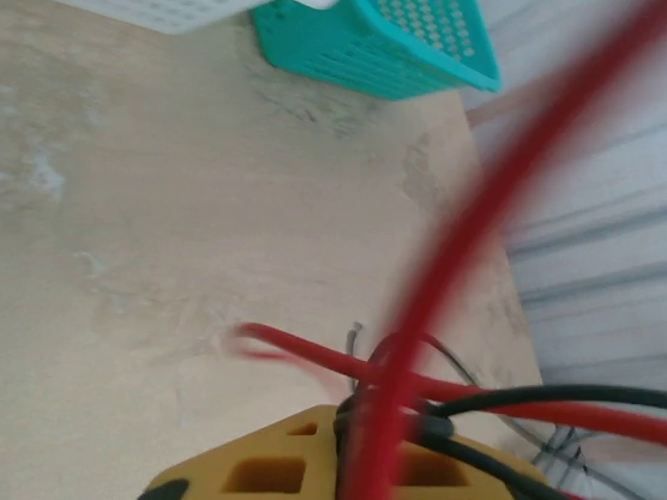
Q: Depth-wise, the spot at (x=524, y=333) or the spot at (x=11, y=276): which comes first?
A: spot at (x=11, y=276)
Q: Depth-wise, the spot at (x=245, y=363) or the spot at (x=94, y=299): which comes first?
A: spot at (x=94, y=299)
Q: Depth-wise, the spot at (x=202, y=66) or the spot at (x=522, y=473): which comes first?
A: spot at (x=522, y=473)
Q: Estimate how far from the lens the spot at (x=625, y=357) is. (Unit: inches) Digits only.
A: 24.6
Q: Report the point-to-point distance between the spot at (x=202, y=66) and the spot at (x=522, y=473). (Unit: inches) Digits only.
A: 12.1
